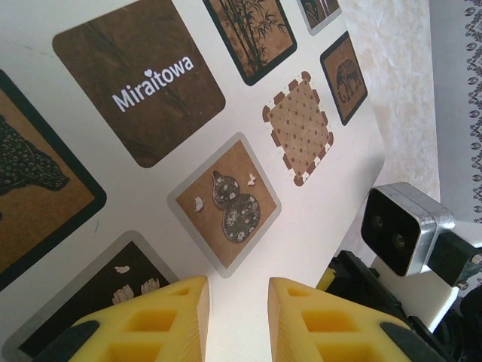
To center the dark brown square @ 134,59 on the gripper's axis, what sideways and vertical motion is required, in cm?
It's 3.0cm to the left and 6.7cm up in the gripper's frame.
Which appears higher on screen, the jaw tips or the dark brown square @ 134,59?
In the image, the dark brown square @ 134,59 appears higher than the jaw tips.
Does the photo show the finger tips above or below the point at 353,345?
In the photo, the finger tips are above the point at 353,345.
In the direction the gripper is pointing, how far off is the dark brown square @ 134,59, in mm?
Approx. 20mm.
